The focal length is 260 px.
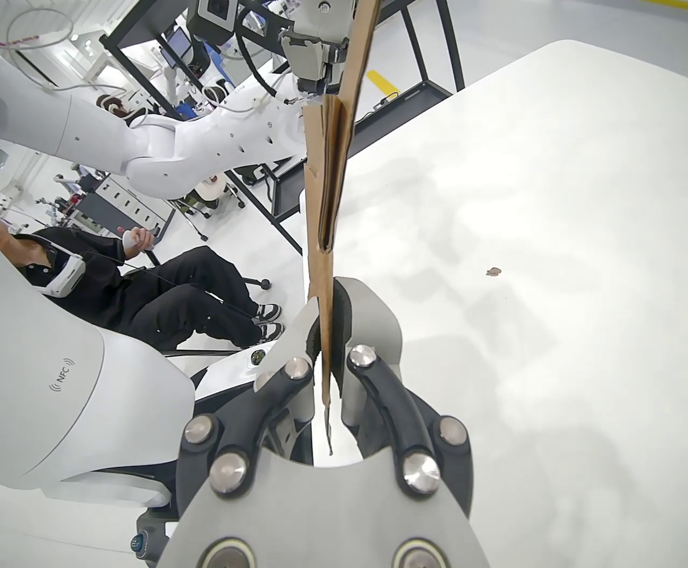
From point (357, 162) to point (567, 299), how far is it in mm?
446

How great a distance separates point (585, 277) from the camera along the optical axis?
0.234m

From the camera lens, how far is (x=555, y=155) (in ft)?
1.018

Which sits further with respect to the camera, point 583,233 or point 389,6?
point 389,6

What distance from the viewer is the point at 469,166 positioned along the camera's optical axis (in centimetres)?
37.8

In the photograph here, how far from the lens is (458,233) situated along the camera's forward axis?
0.332 meters

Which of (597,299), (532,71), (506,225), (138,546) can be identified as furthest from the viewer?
(138,546)

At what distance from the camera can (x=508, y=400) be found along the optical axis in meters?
0.222

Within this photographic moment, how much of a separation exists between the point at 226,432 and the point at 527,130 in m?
0.497

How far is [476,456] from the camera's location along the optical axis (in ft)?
0.704

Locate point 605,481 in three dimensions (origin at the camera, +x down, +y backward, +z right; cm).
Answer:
(14.0, -16.5, 19.6)

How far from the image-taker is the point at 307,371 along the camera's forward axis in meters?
0.082

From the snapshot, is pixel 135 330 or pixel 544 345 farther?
pixel 135 330

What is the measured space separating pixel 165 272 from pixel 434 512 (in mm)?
1035

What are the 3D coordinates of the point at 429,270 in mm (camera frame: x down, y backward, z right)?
(-16, -327, 120)

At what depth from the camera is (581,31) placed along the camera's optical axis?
126.6 centimetres

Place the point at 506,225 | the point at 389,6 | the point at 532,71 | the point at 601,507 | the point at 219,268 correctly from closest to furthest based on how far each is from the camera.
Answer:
the point at 601,507 < the point at 506,225 < the point at 532,71 < the point at 389,6 < the point at 219,268

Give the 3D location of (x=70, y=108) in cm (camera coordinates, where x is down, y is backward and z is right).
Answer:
(-23.7, -31.4, -35.1)

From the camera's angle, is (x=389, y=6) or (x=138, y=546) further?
(x=389, y=6)

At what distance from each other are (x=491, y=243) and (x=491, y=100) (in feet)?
1.018

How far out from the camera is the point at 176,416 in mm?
388

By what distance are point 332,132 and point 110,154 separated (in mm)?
480

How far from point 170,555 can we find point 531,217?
1.251 ft
